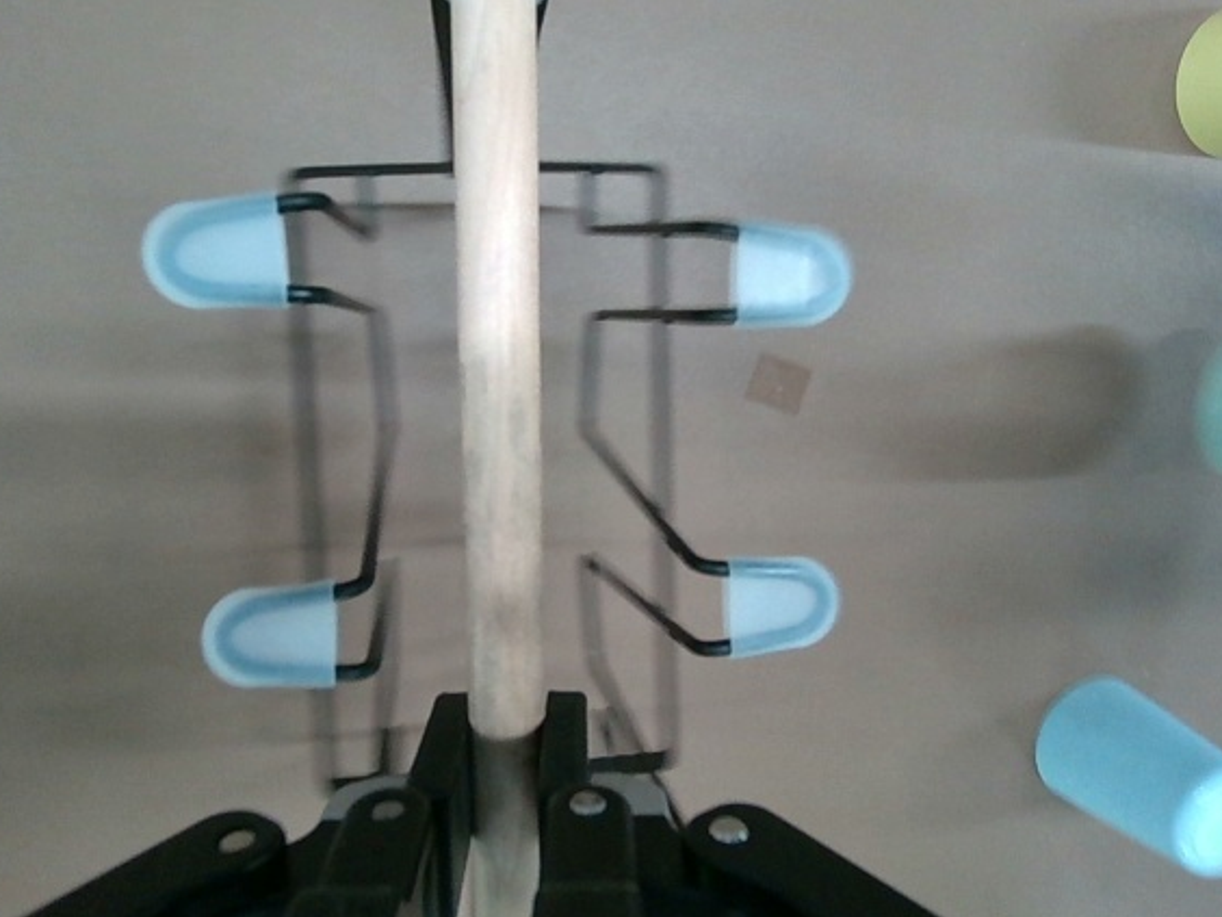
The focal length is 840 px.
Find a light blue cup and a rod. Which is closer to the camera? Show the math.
Light blue cup: pixel (1112, 755), depth ≈ 41.6 cm
Rod: pixel (492, 11), depth ≈ 12.6 cm
Comparison: 12.6 < 41.6
Closer to the camera: rod
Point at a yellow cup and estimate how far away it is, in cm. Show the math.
Pixel: (1214, 72)
Opposite edges: (1213, 16), (1213, 155)
Apparent span = 155 - 16 = 139 px
Physical span ≈ 6.7 cm
Depth = focal length · physical span / apparent span = 840 · 6.7 / 139 = 40.5 cm
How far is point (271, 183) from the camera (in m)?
0.337
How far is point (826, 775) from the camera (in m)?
0.443
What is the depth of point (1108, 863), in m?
0.502
